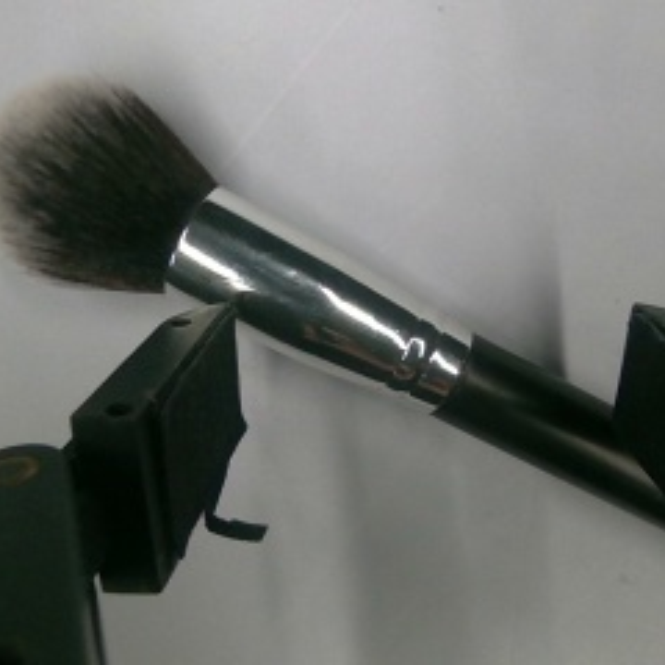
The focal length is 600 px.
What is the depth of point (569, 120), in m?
0.111
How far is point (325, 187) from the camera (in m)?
0.113
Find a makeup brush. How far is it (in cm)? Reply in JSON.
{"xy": [114, 214], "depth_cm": 9.6}
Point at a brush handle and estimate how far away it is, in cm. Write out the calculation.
Position in the image: (511, 405)
Endpoints: (557, 474), (594, 400)
Size in the image = sqrt((594 - 557)^2 + (474 - 400)^2) = 83 px
Actual size: about 1.3 cm
Distance from the camera = focal length * actual size / size in the image = 600 * 1.3 / 83 = 9.4 cm
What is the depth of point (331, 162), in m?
0.113
